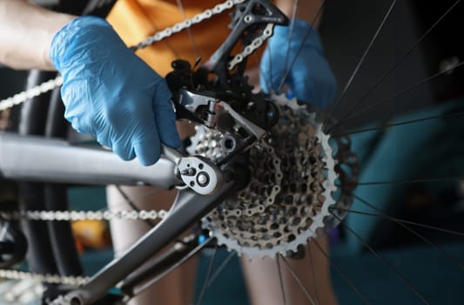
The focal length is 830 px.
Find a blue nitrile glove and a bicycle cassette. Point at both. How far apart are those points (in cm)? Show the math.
Blue nitrile glove: at (112, 91), depth ≈ 78.1 cm
Bicycle cassette: at (276, 186), depth ≈ 82.9 cm
Difference in the image plane ≈ 18.2 cm
Depth difference = 82.9 − 78.1 = 4.8 cm
Distance = √(difference in the image plane² + depth difference²) = √(18.2² + 4.8²) = 18.8 cm
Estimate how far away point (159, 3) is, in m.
0.970
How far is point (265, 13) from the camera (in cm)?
81.8
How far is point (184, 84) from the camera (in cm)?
80.8
